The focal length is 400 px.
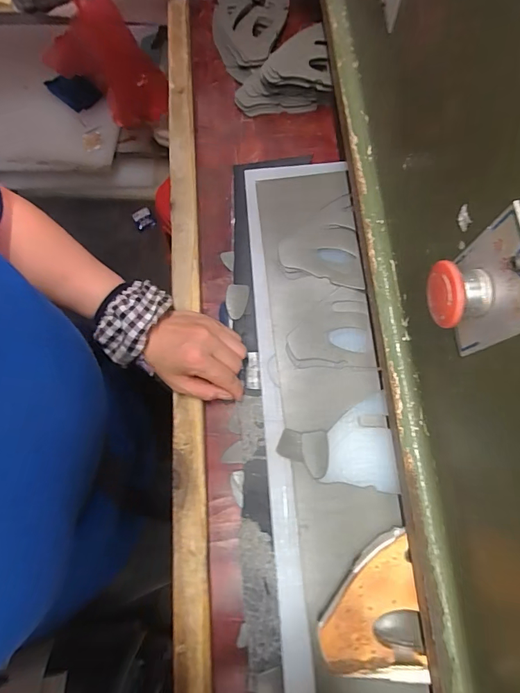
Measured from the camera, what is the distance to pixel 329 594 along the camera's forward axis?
0.375 m

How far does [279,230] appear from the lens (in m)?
0.450

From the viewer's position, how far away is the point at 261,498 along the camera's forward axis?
429 mm

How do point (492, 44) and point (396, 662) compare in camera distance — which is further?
point (396, 662)

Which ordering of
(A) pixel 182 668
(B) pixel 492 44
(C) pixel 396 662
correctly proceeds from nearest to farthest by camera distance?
(B) pixel 492 44 → (C) pixel 396 662 → (A) pixel 182 668

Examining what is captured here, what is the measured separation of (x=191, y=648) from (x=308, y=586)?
12.3 centimetres

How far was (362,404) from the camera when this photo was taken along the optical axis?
1.328ft

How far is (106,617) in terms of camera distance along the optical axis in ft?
3.765

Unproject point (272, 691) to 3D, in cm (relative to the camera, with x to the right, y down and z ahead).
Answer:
(1.1, 29.9, 38.6)

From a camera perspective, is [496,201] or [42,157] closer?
[496,201]

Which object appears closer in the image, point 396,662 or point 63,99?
point 396,662

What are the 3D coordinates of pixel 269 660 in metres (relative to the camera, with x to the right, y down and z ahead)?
(0.009, 0.283, 0.399)

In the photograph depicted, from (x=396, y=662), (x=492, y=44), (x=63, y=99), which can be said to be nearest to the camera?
(x=492, y=44)

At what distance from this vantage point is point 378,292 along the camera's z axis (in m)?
0.380

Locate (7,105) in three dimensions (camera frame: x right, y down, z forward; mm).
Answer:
(-821, -791, 1241)

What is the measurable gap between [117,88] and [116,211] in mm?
565

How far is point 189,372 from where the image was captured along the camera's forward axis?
15.71 inches

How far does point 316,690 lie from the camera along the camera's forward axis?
1.179 feet

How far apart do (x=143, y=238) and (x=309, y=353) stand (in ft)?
4.069

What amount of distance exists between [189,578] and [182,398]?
167 mm

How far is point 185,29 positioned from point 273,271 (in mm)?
404

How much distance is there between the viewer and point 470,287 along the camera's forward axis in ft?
0.746

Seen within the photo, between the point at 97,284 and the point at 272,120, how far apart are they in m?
0.334
